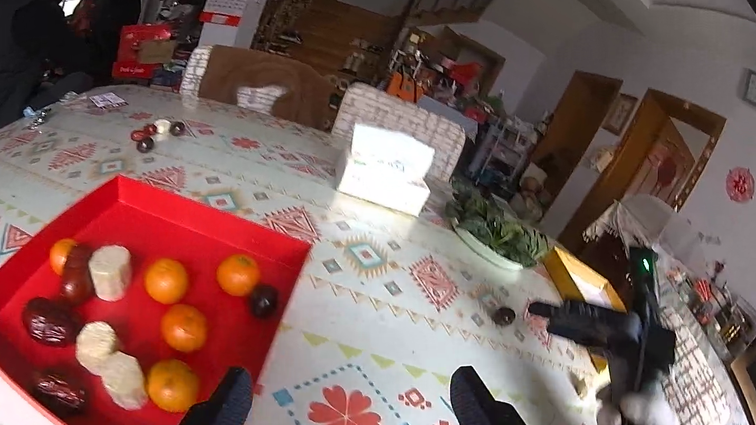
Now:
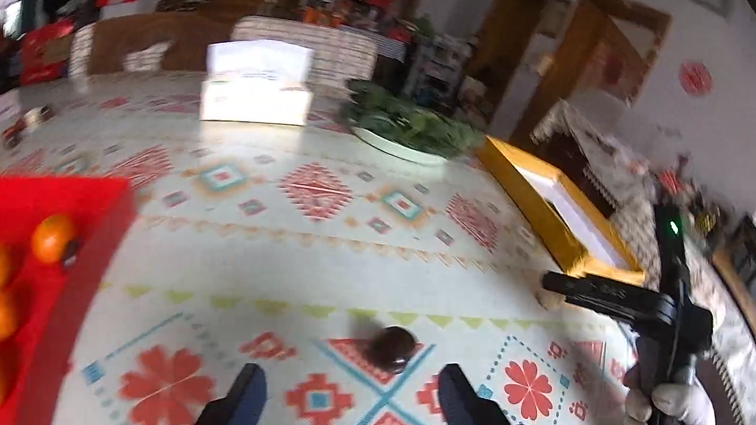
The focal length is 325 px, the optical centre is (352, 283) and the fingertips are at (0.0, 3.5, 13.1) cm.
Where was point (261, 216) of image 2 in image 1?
[400, 298]
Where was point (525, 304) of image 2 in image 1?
[568, 393]
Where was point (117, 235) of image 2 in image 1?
[294, 288]
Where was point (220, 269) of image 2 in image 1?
[377, 335]
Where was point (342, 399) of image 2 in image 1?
out of view
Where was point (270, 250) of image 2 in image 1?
[410, 327]
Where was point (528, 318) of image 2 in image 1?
[569, 404]
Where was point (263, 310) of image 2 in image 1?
[409, 372]
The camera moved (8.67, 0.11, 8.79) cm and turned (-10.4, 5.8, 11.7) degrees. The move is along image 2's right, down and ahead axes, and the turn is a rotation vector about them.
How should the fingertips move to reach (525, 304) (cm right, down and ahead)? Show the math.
Same point in image 1: (568, 393)
Lens distortion: too large to triangulate
Depth ≈ 28.2 cm
Right of the camera ≈ 16.8 cm
Down from the camera ≈ 2.0 cm
Offset = (right, down, depth) - fingertips = (16.8, 2.0, 28.2) - (0.0, 3.5, 13.1) = (16.8, -1.5, 15.1) cm
Would the fingertips close on that exact spot? no
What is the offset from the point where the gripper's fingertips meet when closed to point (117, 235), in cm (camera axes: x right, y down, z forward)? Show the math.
Same point in image 1: (294, 288)
Lens distortion: too large to triangulate
Depth ≈ 18.8 cm
Right of the camera ≈ -16.9 cm
Down from the camera ≈ -3.5 cm
Offset = (right, down, depth) - fingertips = (-16.9, -3.5, 18.8) - (0.0, 3.5, 13.1) = (-16.9, -7.0, 5.7) cm
Would the fingertips close on that exact spot? no
